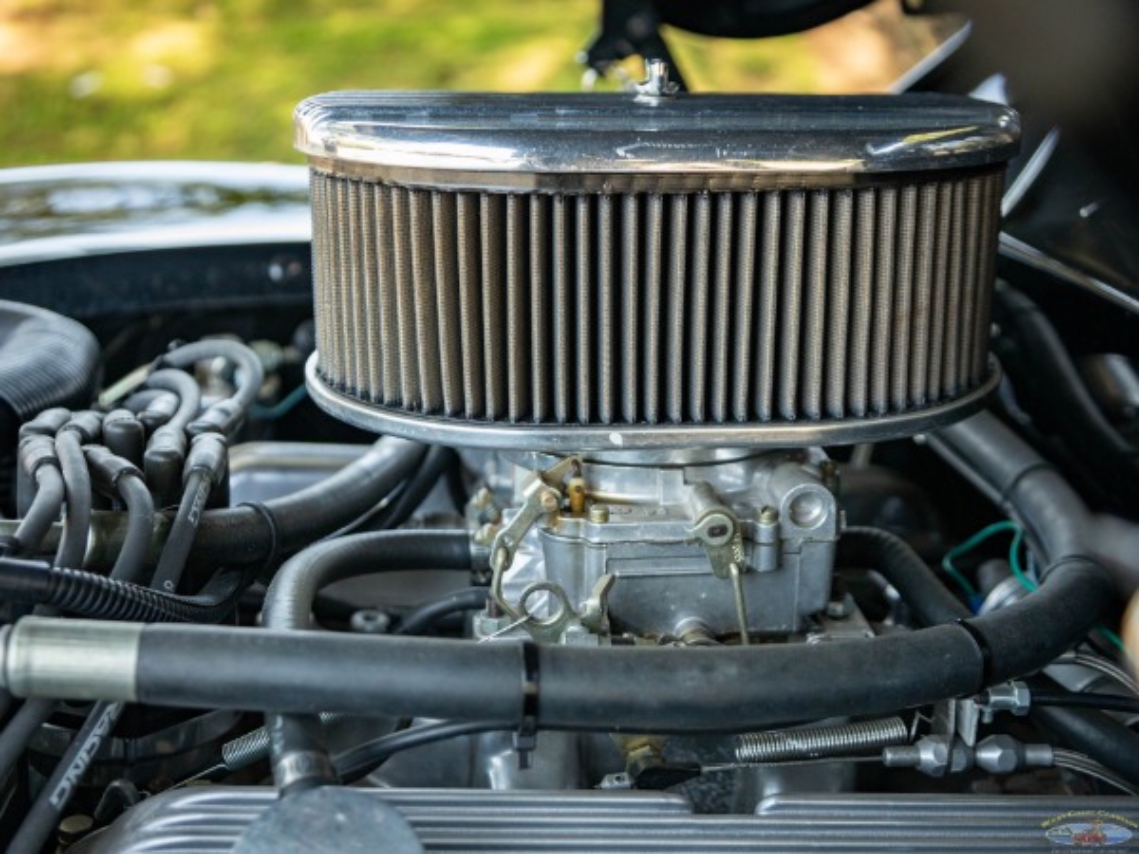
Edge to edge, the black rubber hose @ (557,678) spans 3.1 cm.
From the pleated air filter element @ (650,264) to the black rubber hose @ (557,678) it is 18.7 cm.
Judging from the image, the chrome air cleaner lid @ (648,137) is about 31.5 cm long.
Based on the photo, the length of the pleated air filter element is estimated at 30.0 cm.
